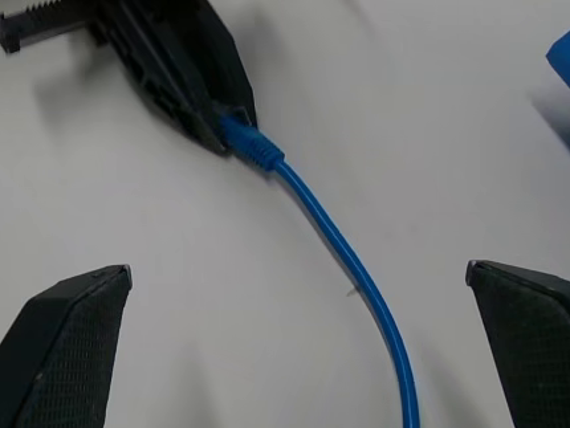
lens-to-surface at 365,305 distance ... 18.6 centimetres.
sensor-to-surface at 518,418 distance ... 8.7 centimetres.
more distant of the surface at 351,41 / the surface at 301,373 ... The surface at 351,41.
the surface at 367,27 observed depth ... 26.0 centimetres.
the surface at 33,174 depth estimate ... 20.4 centimetres.
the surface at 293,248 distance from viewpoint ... 19.6 centimetres.
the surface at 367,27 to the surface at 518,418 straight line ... 21.3 centimetres.
